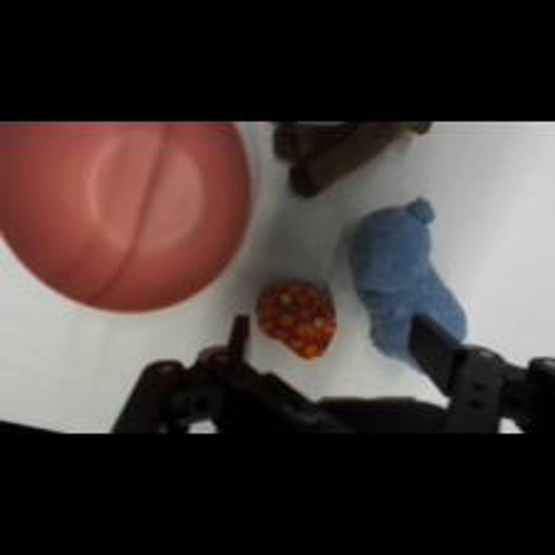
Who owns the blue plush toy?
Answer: Can't tell from the photo.
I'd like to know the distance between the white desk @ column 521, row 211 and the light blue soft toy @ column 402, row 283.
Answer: 175 millimeters.
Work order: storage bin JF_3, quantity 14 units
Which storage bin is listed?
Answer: The storage bin listed is JF_3.
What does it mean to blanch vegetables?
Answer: Boil briefly, then chill quickly.
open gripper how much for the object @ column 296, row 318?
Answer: 70 millimeters.
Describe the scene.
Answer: A robot's dark gripper reaches over a white surface holding a pinkish-red bowl, a blue plush toy and a small orange-and-red patterned object. Part of a brown object shows at the top edge.
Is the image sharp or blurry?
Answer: Blurry
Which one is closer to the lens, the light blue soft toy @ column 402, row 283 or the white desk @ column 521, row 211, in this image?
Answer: The light blue soft toy.
